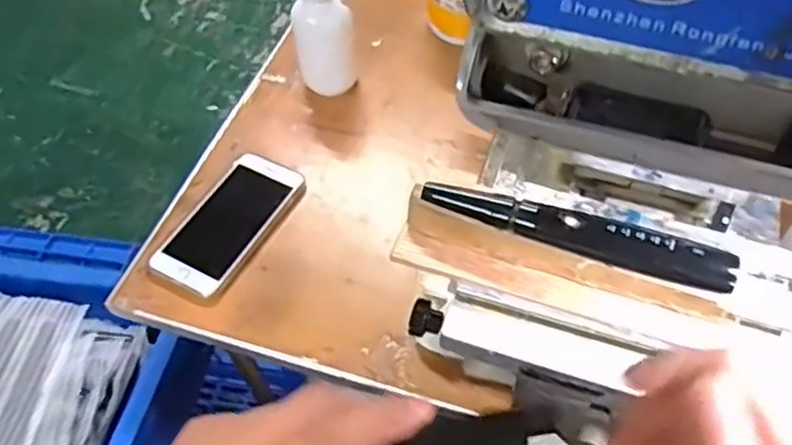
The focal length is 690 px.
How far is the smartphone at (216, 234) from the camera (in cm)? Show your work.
Edge pixels: (282, 165), (175, 284)
Real span across the view ≈ 15.8 cm
Span in the image = sqrt((282 - 175)^2 + (284 - 165)^2) = 160 px
Distance = focal length * real span / span in the image = 690 * 15.8 / 160 = 68.1 cm
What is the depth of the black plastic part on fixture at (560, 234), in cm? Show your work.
Edge pixels: (421, 188), (737, 276)
Real span across the view ≈ 18.5 cm
Span in the image = sqrt((737 - 421)^2 + (276 - 188)^2) = 328 px
Distance = focal length * real span / span in the image = 690 * 18.5 / 328 = 38.9 cm
